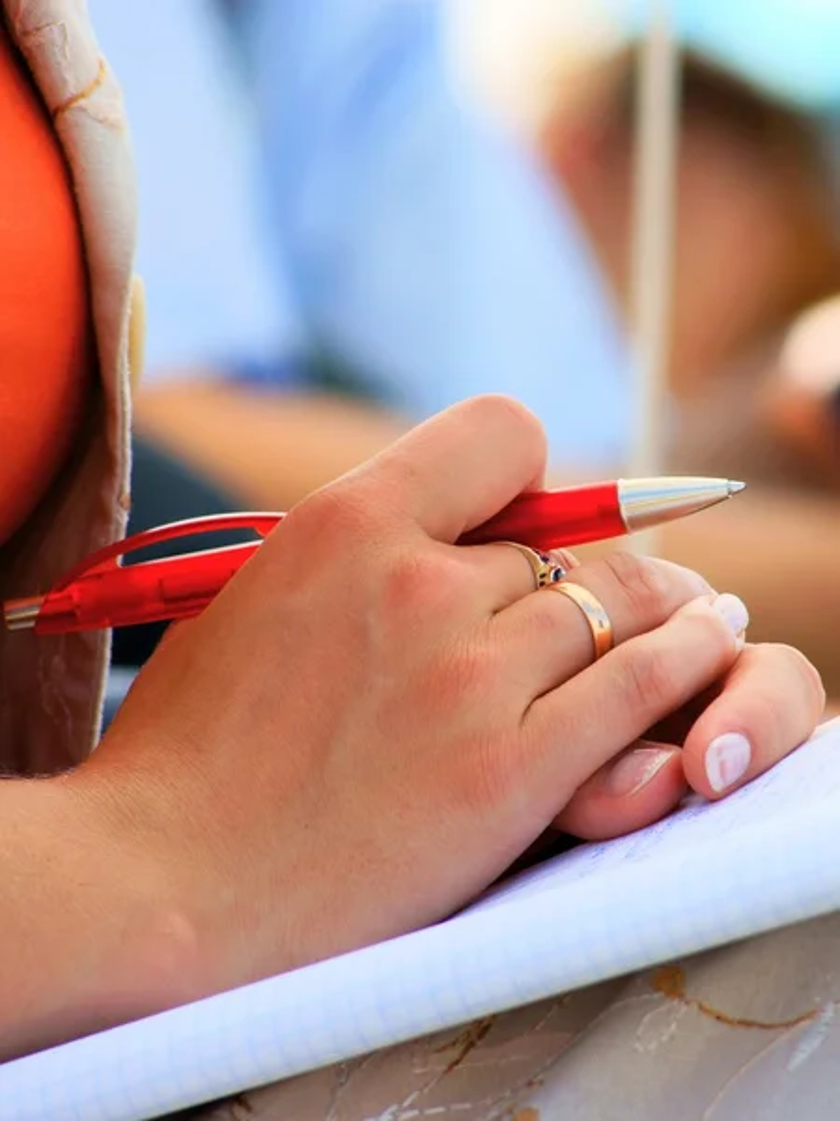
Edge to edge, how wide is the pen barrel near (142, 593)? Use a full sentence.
Width-wise, the pen barrel near (142, 593) comes in at 0.01 m.
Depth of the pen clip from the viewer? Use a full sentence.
The photo places the pen clip at a depth of 0.40 m.
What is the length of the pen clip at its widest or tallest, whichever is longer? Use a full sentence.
The true length of the pen clip, not its pixel size, is 0.04 m.
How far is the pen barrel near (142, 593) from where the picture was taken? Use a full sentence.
The scene depth at the pen barrel near (142, 593) is 0.39 m.
